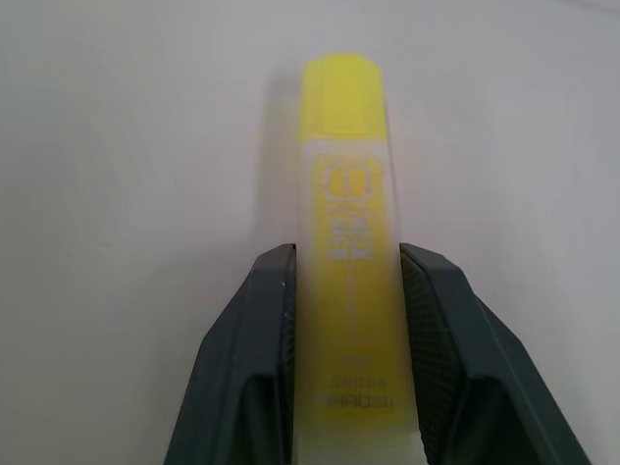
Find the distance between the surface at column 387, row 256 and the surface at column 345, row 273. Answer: 1.0 centimeters.
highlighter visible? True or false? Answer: True.
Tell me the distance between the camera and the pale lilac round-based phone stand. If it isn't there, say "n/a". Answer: n/a
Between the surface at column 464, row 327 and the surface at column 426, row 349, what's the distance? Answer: 0.9 centimeters.
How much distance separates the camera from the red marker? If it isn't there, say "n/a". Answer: n/a
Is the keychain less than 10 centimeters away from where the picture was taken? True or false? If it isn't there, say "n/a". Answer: n/a
